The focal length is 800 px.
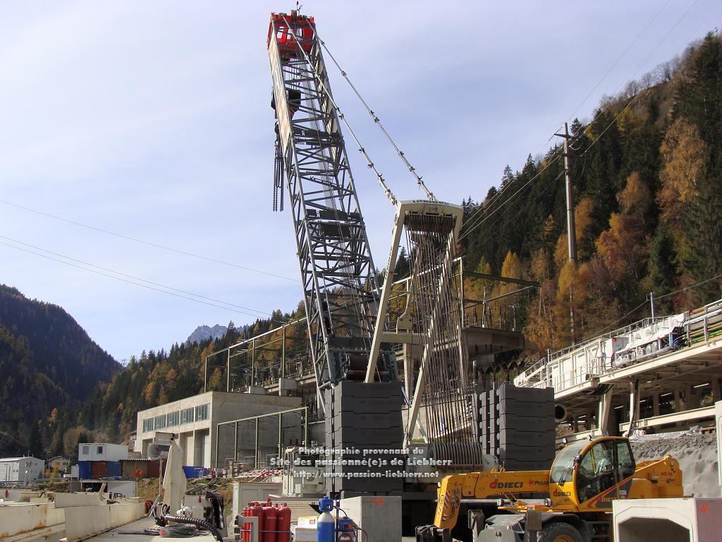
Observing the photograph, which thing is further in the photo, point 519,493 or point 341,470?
point 341,470

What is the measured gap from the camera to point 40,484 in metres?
79.4

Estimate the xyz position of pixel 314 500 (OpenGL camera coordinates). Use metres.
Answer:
(-1.47, -7.15, -25.12)

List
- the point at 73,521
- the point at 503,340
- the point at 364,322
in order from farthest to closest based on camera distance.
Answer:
the point at 503,340, the point at 364,322, the point at 73,521

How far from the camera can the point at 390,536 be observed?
18625 millimetres

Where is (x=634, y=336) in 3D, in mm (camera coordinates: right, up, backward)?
(10983, -2615, -32219)

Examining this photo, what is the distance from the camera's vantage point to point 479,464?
23.2 metres

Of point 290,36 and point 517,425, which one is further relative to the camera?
point 290,36

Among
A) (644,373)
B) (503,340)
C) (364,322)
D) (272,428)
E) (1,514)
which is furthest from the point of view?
(272,428)

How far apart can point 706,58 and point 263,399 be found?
155 ft

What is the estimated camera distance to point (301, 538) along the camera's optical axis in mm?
17531

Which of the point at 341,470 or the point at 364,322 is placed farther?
the point at 364,322

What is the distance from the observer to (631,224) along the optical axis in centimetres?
7269

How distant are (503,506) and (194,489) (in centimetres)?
2371

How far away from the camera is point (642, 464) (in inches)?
672

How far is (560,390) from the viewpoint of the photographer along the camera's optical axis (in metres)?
37.6

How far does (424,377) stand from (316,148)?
74.7 ft

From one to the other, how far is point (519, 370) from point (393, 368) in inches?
869

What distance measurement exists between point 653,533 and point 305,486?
17.4 metres

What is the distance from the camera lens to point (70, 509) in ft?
67.8

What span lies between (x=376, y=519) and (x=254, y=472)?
30867mm

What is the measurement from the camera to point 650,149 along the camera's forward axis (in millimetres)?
75188

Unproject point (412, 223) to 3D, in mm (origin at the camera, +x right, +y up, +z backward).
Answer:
(1702, 1563, -26391)
